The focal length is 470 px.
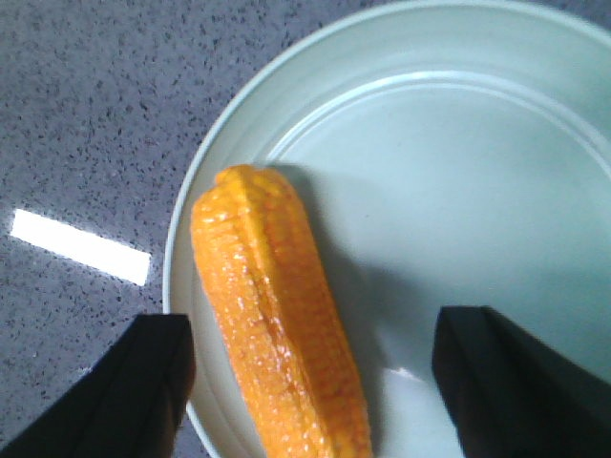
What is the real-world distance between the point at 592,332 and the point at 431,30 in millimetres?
118

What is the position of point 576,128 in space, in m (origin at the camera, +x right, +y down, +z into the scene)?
(0.092, -0.030, 0.160)

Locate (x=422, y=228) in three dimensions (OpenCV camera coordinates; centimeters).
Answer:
(4.7, 0.4, 18.4)

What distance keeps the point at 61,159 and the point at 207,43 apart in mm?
107

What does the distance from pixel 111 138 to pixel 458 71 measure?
0.583 feet

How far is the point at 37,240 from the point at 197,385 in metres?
0.14

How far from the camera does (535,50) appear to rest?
158mm

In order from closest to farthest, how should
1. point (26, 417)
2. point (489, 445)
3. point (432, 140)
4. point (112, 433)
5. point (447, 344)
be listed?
1. point (112, 433)
2. point (489, 445)
3. point (447, 344)
4. point (432, 140)
5. point (26, 417)

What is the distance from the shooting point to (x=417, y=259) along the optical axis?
183 mm

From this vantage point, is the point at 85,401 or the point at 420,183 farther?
the point at 420,183

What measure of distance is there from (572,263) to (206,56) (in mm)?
184

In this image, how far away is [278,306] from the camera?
0.16m

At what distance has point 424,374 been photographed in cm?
17.8

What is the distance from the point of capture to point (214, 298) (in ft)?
0.57

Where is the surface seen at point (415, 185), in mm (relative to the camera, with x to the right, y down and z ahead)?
(45, -13, 186)

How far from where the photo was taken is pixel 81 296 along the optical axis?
251mm

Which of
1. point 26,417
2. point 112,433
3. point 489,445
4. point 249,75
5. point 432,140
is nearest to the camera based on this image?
point 112,433

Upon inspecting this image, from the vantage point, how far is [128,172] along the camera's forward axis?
24.6cm

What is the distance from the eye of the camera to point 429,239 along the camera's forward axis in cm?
18.2

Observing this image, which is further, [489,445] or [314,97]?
[314,97]

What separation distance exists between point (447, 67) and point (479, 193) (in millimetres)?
49

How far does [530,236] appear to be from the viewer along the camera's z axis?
0.17 m
